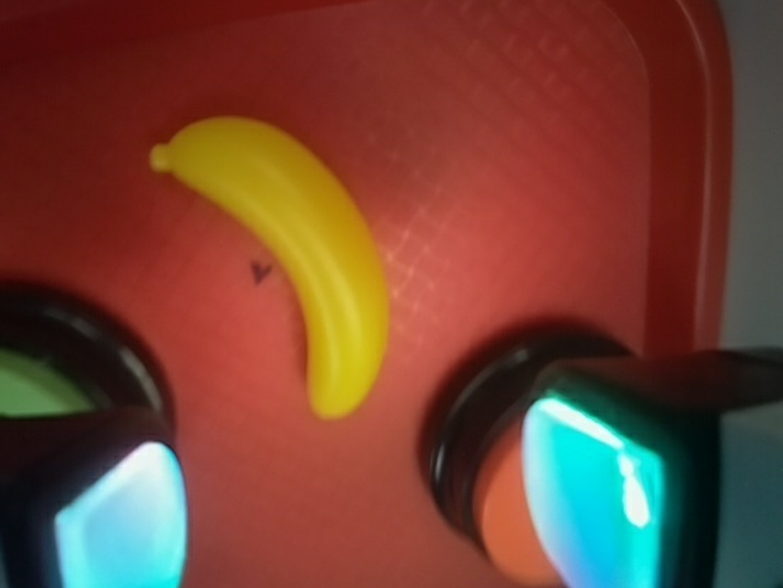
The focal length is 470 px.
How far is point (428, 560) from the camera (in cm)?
17.3
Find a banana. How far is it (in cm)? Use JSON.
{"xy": [241, 164], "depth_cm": 10.4}
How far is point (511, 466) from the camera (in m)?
0.129
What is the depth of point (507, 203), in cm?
13.8
